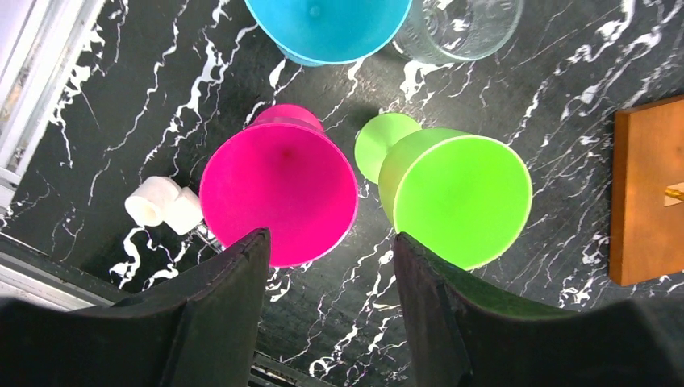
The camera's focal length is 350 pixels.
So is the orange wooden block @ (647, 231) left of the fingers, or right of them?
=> Right for the orange wooden block @ (647, 231).
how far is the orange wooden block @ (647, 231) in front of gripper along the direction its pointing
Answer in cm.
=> I'd say 14.1 cm.
